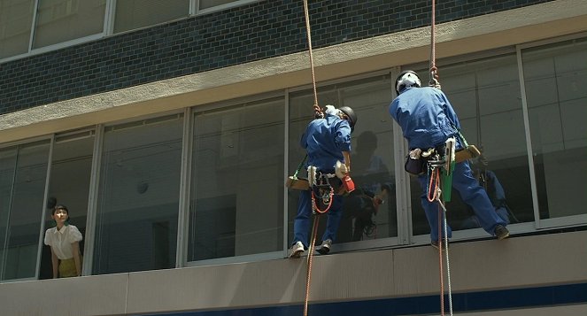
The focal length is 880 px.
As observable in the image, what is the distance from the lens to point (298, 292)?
9352 millimetres

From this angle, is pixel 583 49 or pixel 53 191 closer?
pixel 583 49

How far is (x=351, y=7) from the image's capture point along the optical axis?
34.7 feet

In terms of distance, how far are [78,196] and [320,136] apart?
4.09 m

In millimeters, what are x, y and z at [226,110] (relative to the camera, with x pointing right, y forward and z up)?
(-866, 11289, 615)

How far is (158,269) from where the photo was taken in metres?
10.9

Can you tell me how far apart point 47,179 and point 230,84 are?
3.18 m

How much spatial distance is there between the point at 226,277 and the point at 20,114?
14.8 feet

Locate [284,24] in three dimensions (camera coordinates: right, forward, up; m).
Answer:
(-0.11, 10.93, 1.67)

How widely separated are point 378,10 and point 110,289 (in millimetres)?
4616

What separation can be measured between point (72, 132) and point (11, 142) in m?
1.11

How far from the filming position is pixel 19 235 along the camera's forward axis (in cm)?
1227

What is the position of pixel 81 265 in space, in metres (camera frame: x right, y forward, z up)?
(-2.78, 11.46, -1.40)

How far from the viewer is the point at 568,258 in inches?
324

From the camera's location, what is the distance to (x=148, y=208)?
1132 cm

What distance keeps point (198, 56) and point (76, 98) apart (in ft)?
6.43

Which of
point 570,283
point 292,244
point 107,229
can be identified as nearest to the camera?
point 570,283

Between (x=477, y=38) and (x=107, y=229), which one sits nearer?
(x=477, y=38)

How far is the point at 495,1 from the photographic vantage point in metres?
9.71

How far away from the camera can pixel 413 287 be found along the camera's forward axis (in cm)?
882

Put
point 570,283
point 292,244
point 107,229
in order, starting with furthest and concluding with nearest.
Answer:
point 107,229, point 292,244, point 570,283

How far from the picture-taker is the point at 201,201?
36.1 feet
